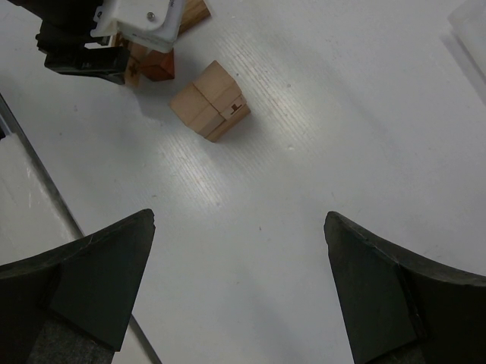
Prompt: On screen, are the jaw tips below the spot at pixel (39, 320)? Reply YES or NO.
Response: NO.

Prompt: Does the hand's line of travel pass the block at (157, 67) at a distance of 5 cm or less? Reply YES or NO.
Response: NO.

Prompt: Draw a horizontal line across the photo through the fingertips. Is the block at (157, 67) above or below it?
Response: Above.

